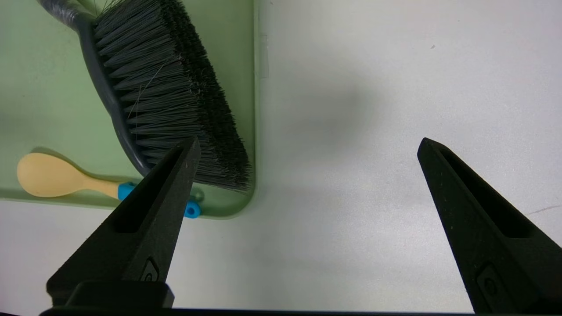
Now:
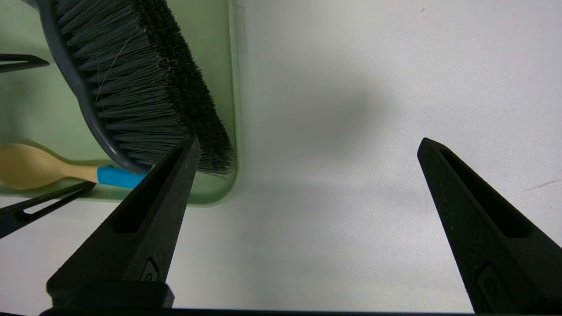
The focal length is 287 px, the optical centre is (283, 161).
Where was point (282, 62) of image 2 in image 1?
[300, 87]
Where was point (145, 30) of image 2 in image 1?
[179, 57]
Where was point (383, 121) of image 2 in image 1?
[394, 145]
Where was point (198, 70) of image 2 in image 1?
[221, 91]
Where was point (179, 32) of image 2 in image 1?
[205, 55]
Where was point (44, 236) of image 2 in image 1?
[61, 242]
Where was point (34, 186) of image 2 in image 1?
[55, 194]
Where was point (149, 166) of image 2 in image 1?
hidden
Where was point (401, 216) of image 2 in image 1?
[408, 234]
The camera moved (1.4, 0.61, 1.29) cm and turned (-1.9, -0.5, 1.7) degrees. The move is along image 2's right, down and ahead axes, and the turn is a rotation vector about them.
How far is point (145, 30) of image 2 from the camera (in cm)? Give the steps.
In image 1: (179, 57)
Lens distortion: small
With the camera's turn undone = (179, 57) rotated by (1.9, 0.5, -1.7) degrees = (177, 50)
Shift in x = 177 - 145 = 32 px
Pixels from centre = 177 - 283 = -106 px
Depth = (focal length * move right - pixels from centre * move ahead) / shift = (287 * 1.4 - (-106) * 1.29) / 32 = (401.8 - (-136.74)) / 32 = 538.54 / 32 = 16.8 cm
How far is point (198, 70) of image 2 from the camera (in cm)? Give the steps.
In image 1: (221, 91)
Lens distortion: small
With the camera's turn undone = (221, 91) rotated by (1.9, 0.5, -1.7) degrees = (221, 83)
Shift in x = 221 - 198 = 23 px
Pixels from centre = 221 - 283 = -62 px
Depth = (focal length * move right - pixels from centre * move ahead) / shift = (287 * 1.4 - (-62) * 1.29) / 23 = (401.8 - (-79.98)) / 23 = 481.78 / 23 = 20.9 cm
